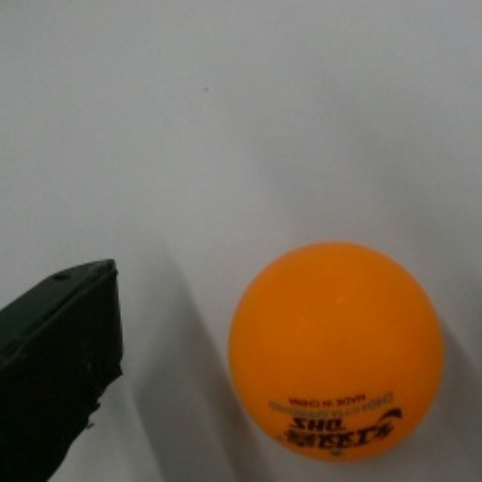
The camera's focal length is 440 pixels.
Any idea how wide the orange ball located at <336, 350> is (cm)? 3.7 cm.
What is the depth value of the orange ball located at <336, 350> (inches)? 2.6 in.
